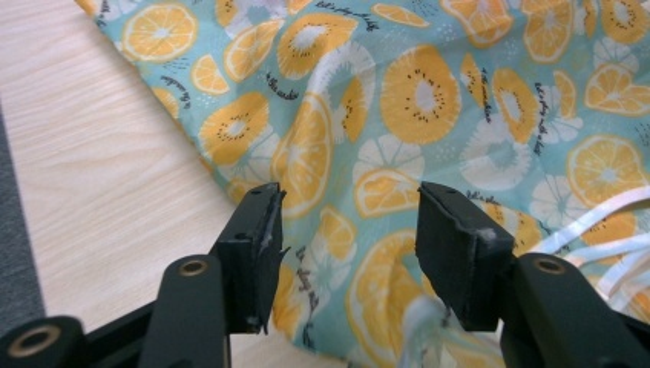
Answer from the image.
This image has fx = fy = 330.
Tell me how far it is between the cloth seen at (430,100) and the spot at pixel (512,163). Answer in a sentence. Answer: The distance separating the cloth seen at (430,100) and the spot at pixel (512,163) is roughly 0.071 m.
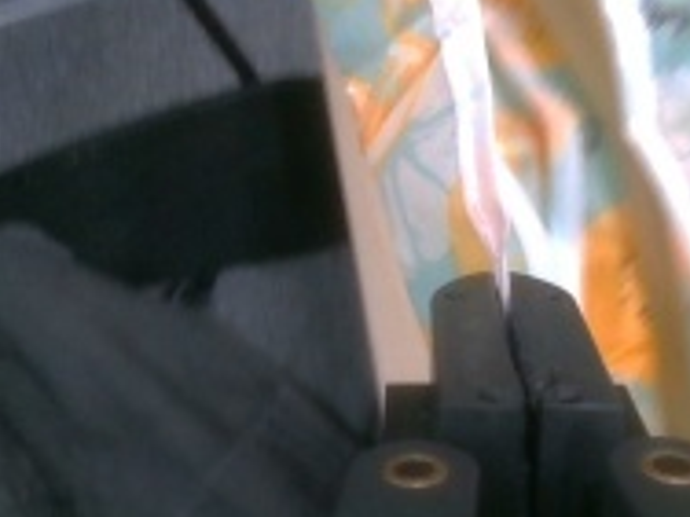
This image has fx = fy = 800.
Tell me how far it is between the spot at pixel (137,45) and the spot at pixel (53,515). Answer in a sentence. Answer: The distance separating the spot at pixel (137,45) and the spot at pixel (53,515) is roughly 1.031 m.
